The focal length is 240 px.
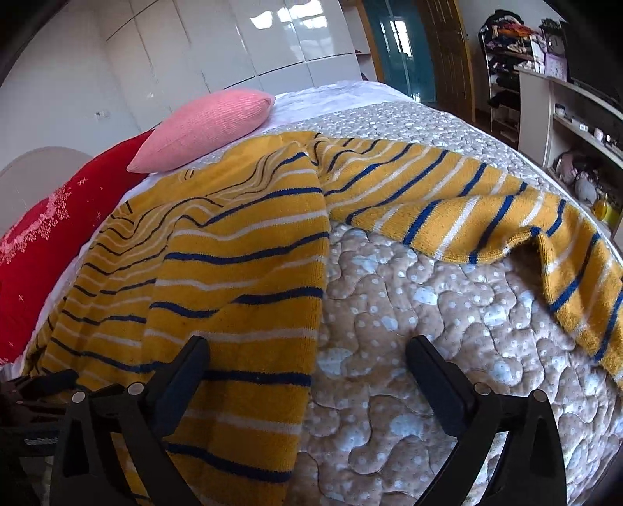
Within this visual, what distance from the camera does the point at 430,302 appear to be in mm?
109

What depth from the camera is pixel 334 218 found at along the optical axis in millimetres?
165

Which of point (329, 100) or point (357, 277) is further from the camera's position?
point (329, 100)

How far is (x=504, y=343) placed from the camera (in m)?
0.08

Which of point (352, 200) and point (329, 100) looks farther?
point (329, 100)

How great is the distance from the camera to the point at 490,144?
7.82 inches

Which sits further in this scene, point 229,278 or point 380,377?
point 229,278

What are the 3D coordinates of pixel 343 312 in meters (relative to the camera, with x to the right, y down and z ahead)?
(0.019, 0.023, 0.120)

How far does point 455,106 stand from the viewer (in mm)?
1770

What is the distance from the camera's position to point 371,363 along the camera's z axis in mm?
98

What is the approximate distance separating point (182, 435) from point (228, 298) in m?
0.08

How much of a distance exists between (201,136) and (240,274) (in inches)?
19.82

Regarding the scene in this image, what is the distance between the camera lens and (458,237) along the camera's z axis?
11.9cm

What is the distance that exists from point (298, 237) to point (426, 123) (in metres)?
0.30

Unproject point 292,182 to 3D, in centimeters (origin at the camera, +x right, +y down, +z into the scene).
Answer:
(-1.1, -6.2, 16.6)

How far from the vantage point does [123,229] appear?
298mm

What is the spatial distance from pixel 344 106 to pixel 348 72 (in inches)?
62.80

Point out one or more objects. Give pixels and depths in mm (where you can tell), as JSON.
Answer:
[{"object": "bare cover", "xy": [447, 331], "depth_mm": 96}, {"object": "wooden door", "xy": [447, 58]}]
